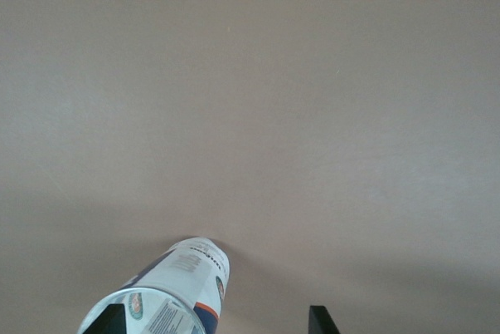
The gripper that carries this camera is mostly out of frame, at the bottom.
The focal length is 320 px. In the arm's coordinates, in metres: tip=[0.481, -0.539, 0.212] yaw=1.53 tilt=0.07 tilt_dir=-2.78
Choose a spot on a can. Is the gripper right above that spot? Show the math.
Can: at (172, 301)
Going straight down, the gripper lands at: (234, 251)
Error right in the picture ≈ -0.027 m
Error up in the picture ≈ 0.005 m, ignoring height (the point only appears below the landing spot because of the viewpoint)
Picture right, in the arm's axes = (cos(yaw), sin(yaw)) = (cos(1.53), sin(1.53)) = (0.041, 0.999)
Picture up, in the arm's axes = (-sin(yaw), cos(yaw)) = (-0.999, 0.041)
Move = error right × picture right + error up × picture up = -0.027 × (0.041, 0.999) + 0.005 × (-0.999, 0.041) = (-0.006, -0.027) m
Target = tip + move = (0.481, -0.539) + (-0.006, -0.027) = (0.475, -0.566) m
Length of the move = √((-0.006)² + (-0.027)²) = 0.028 m
Lined up (within 0.02 m)? 0.028 ≥ 0.02, so no
